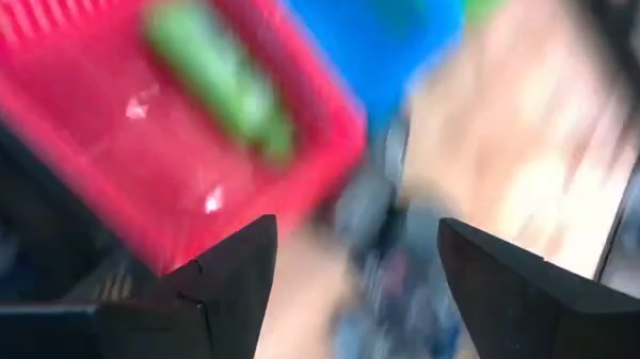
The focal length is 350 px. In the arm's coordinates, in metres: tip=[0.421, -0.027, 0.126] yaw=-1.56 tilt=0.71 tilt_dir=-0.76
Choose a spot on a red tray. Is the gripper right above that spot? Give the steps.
Red tray: at (83, 96)
Where the gripper would land: (249, 225)
Error right in the picture ≈ -0.085 m
Error up in the picture ≈ 0.064 m
Picture right, in the arm's axes = (cos(yaw), sin(yaw)) = (cos(-1.56), sin(-1.56)) = (0.011, -1.000)
Picture up, in the arm's axes = (-sin(yaw), cos(yaw)) = (1.000, 0.011)
Move = error right × picture right + error up × picture up = -0.085 × (0.011, -1.000) + 0.064 × (1.000, 0.011) = (0.063, 0.086) m
Goal = tip + move = (0.421, -0.027) + (0.063, 0.086) = (0.484, 0.059) m
Distance to move = √(0.063² + 0.086²) = 0.107 m
Lined up (within 0.02 m)? 0.107 ≥ 0.02, so no
